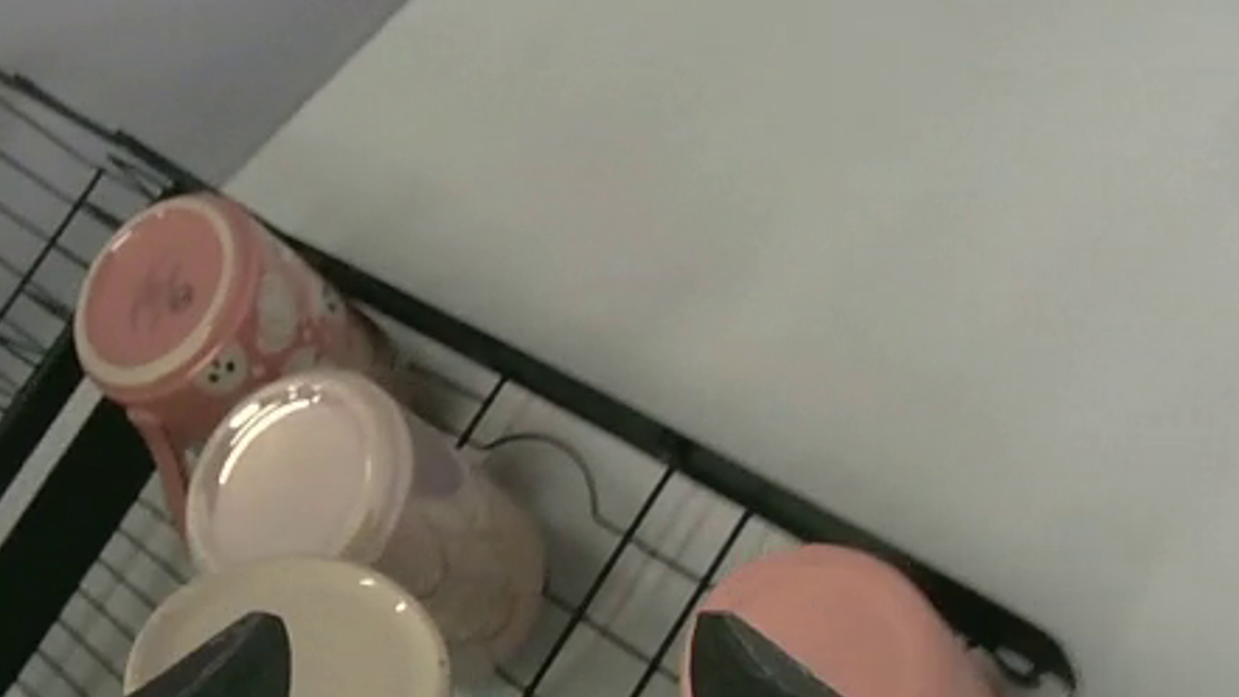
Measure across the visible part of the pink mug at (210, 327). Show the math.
Actual size: about 8.6 cm
Edges: (116, 401), (300, 258)
Apparent size = sqrt((300 - 116)^2 + (401 - 258)^2) = 233 px
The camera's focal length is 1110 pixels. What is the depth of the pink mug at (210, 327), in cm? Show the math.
Distance = focal length * actual size / apparent size = 1110 * 8.6 / 233 = 41.0 cm
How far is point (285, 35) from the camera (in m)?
0.650
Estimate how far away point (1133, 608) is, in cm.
36.4
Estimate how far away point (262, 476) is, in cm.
35.4
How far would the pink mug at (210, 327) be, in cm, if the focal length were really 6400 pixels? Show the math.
Distance = focal length * actual size / apparent size = 6400 * 8.6 / 233 = 236.2 cm
